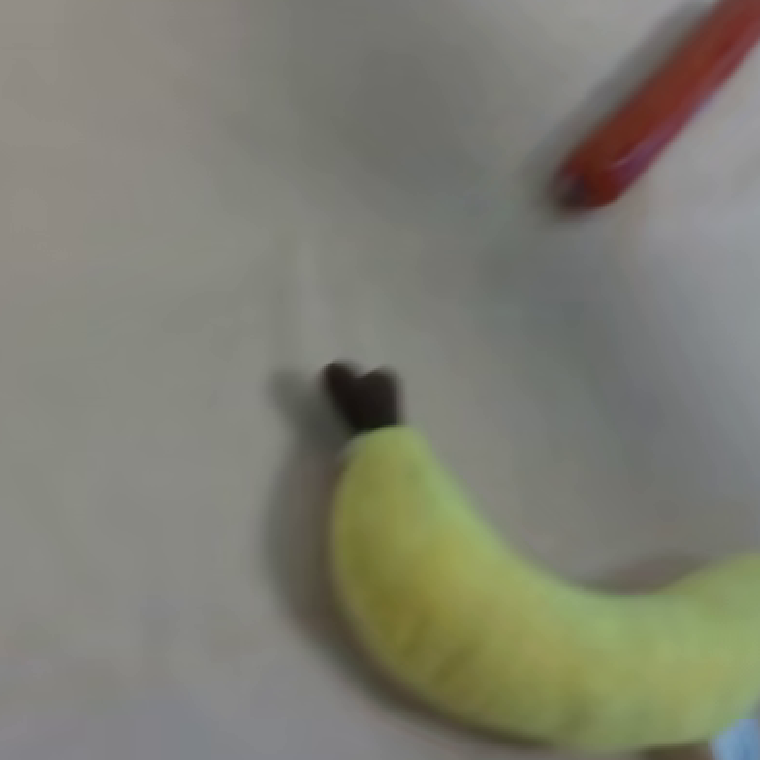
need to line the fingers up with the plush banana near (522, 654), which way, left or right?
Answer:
Right
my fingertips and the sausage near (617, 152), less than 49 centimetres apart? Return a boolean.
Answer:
True
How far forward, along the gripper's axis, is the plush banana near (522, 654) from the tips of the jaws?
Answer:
17.3 centimetres
